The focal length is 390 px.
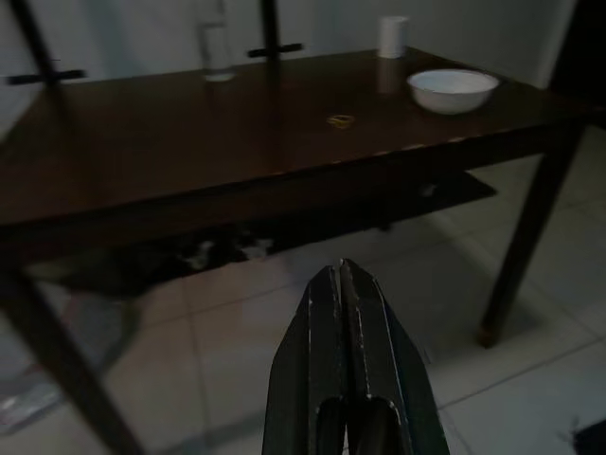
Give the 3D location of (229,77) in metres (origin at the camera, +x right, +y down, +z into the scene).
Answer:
(-0.180, -0.350, 0.921)

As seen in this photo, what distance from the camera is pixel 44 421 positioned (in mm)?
974

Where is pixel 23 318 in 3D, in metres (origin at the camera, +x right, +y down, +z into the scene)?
(-0.396, 0.130, 0.545)

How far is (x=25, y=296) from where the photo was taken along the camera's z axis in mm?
535

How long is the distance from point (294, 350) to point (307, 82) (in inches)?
33.71

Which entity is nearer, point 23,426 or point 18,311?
point 18,311

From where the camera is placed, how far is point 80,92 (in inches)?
35.42

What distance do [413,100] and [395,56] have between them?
367mm

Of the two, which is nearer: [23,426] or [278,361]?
[278,361]

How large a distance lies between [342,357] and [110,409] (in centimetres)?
83.5

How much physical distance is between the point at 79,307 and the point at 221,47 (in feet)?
2.545

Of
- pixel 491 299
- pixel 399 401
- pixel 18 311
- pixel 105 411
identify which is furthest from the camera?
pixel 491 299

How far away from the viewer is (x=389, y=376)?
7.0 cm

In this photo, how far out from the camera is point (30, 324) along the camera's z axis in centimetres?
55.6

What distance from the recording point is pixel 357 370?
0.072 metres

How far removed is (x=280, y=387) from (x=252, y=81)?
89.5 cm

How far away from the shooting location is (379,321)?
8.2 cm

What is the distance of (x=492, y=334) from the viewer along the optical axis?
1.057m

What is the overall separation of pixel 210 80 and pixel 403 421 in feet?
3.162

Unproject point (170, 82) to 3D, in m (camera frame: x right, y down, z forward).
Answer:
(-0.314, -0.332, 0.906)

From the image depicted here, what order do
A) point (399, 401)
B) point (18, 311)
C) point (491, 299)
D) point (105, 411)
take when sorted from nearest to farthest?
point (399, 401) < point (18, 311) < point (105, 411) < point (491, 299)

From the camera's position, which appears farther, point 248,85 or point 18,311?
point 248,85

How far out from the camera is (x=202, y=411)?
3.171 feet
